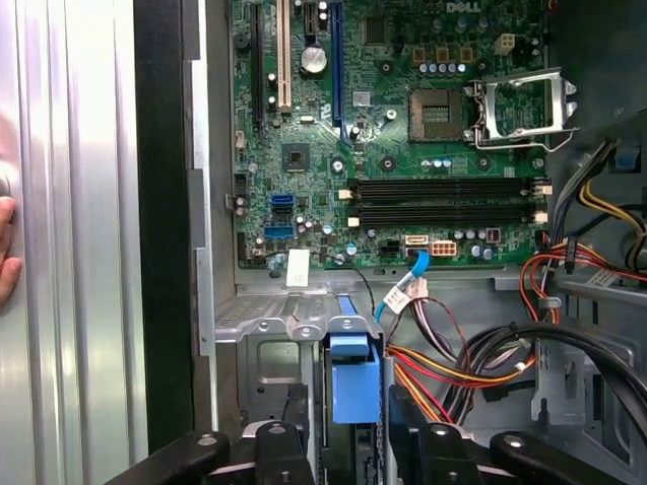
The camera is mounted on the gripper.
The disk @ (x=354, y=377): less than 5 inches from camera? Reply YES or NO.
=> NO
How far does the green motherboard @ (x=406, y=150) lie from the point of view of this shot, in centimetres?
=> About 31.3 centimetres
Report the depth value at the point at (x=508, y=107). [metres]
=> About 0.312 metres
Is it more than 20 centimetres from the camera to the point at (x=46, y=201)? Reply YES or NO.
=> YES
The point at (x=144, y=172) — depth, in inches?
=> About 6.2 inches
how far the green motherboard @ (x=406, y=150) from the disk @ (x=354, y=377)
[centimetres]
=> About 19.8 centimetres
